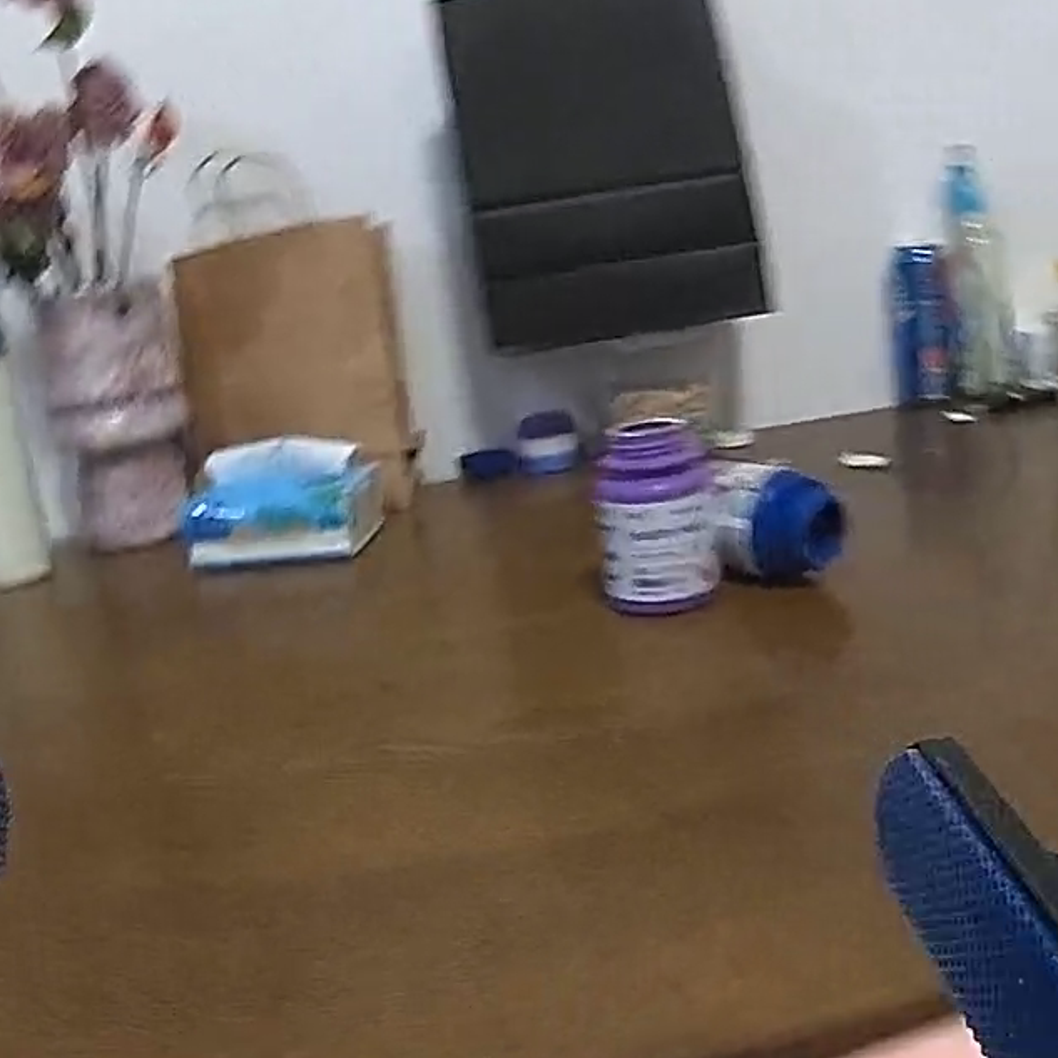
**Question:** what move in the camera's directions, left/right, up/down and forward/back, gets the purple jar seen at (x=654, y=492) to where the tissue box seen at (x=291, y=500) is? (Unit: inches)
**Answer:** Left: 9 in, then down: 1 in, then forward: 9 in.

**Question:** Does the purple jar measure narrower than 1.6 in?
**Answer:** Nope.

